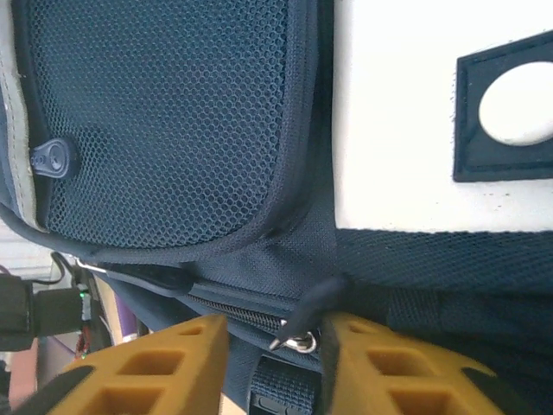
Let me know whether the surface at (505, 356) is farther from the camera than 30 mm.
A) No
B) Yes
B)

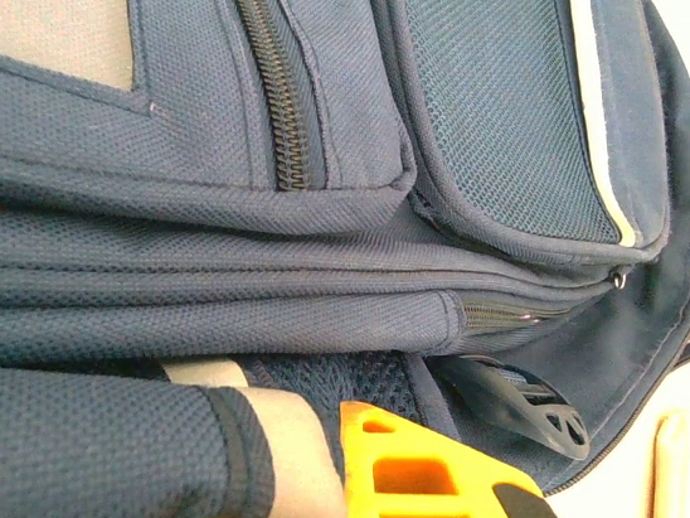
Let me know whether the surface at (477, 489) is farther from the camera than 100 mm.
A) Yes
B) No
B)

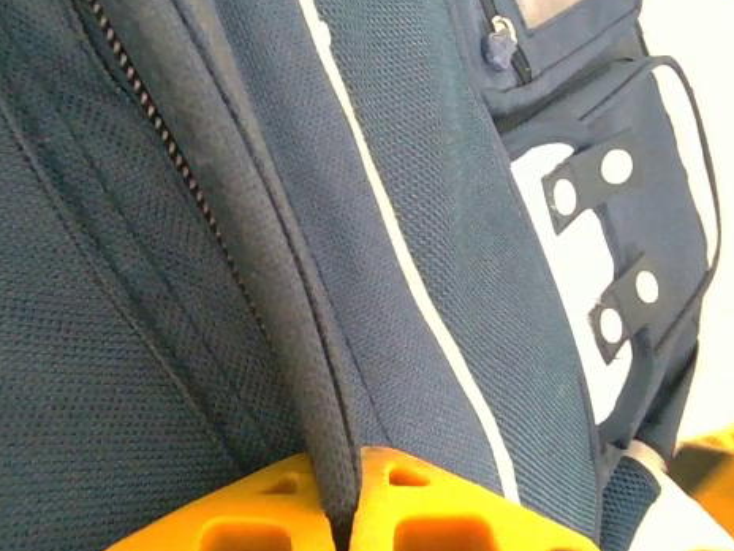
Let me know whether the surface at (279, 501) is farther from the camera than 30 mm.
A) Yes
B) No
A)

